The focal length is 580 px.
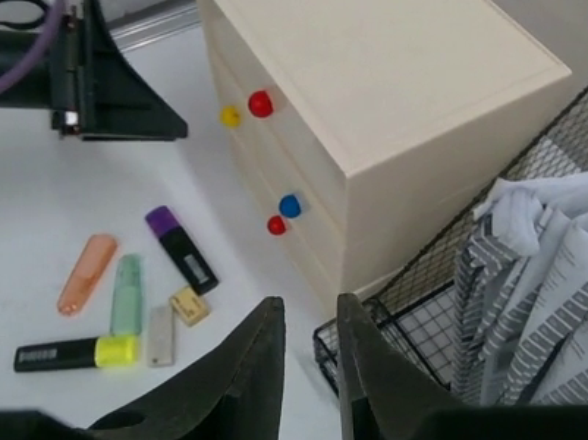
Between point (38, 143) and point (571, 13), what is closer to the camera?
point (571, 13)

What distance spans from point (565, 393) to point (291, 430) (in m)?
0.24

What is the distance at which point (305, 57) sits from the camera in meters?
0.38

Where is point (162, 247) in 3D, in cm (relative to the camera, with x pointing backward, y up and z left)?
(-58.5, -2.7, 13.0)

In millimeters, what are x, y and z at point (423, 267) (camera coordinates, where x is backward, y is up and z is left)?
(-480, -40, -108)

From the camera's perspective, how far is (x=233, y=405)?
0.08 m

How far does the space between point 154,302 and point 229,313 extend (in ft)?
0.24

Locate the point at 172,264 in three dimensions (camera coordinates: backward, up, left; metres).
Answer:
(-0.574, -0.044, 0.118)

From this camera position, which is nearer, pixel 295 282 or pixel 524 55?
pixel 524 55

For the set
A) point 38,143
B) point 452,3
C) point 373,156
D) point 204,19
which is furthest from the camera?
point 38,143

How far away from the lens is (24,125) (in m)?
0.68

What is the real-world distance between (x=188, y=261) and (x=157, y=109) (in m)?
0.16

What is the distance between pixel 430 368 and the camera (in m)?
0.50

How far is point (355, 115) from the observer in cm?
34.9

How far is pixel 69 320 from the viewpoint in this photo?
0.55 meters

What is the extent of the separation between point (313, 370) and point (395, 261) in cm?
13.2

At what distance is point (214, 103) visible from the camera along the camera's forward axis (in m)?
0.69

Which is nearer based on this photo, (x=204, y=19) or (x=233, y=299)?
(x=204, y=19)

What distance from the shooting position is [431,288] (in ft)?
1.76

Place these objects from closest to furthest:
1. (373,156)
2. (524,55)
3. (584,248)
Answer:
(584,248), (373,156), (524,55)

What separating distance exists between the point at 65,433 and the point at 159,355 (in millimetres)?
501

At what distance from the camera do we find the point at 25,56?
41.2 centimetres

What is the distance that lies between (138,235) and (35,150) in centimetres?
17.4
